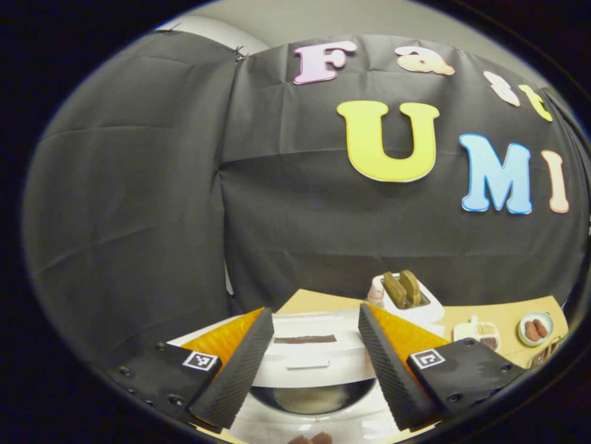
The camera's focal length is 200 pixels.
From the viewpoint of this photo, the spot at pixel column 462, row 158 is 44.8 centimeters away.
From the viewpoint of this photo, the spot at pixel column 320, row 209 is 69.9 centimeters away.
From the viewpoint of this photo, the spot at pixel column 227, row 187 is 83.2 centimeters away.
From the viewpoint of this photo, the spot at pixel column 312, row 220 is 71.5 centimeters away.
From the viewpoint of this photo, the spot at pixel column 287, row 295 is 82.3 centimeters away.
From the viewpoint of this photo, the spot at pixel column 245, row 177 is 80.4 centimeters away.
